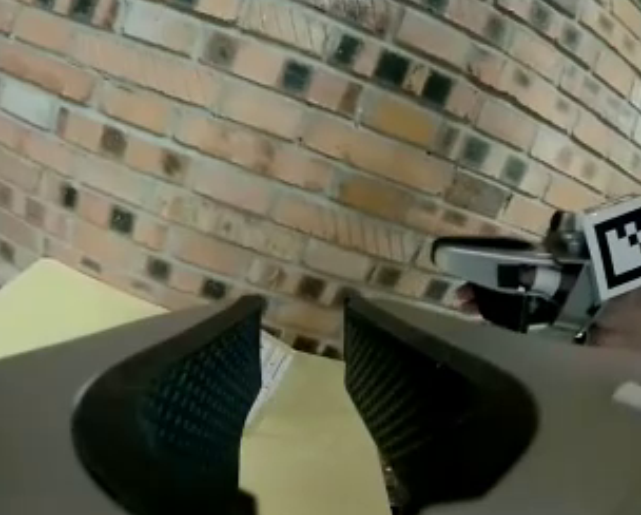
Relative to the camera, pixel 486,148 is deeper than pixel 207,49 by 11.1 cm.
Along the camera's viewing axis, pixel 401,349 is 8.4 cm out.
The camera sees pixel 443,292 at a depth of 57.9 cm.
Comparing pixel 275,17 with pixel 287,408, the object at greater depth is pixel 287,408.
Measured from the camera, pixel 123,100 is 36.0 cm away.
